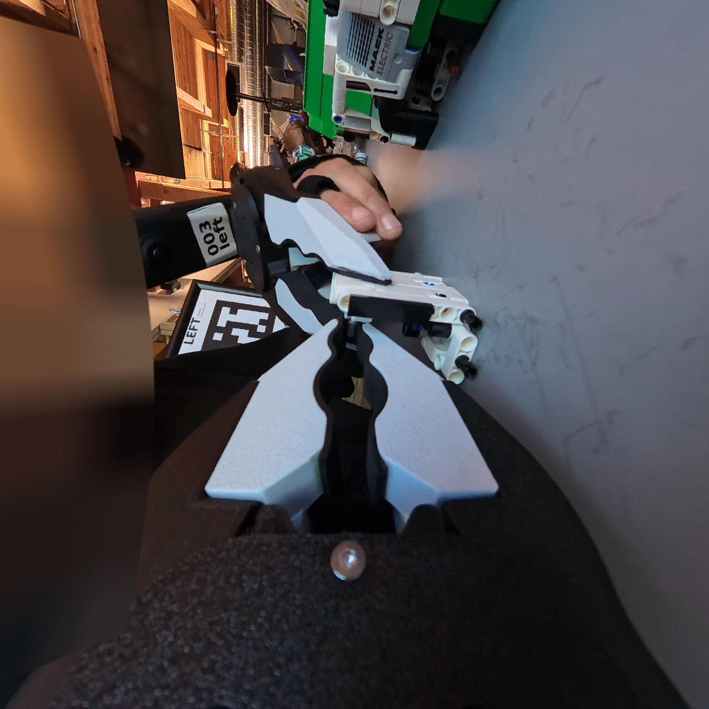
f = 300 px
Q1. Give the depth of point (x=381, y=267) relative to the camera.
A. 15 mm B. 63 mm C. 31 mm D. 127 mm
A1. D. 127 mm

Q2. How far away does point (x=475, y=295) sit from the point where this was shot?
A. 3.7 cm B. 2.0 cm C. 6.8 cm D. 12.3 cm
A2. D. 12.3 cm

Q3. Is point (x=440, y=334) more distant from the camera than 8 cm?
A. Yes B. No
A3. A. Yes

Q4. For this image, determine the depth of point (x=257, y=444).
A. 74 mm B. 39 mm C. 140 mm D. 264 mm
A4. A. 74 mm

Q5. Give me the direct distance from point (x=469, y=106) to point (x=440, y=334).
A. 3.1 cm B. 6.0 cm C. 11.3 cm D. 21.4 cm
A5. C. 11.3 cm

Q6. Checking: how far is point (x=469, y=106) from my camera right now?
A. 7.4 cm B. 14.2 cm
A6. B. 14.2 cm

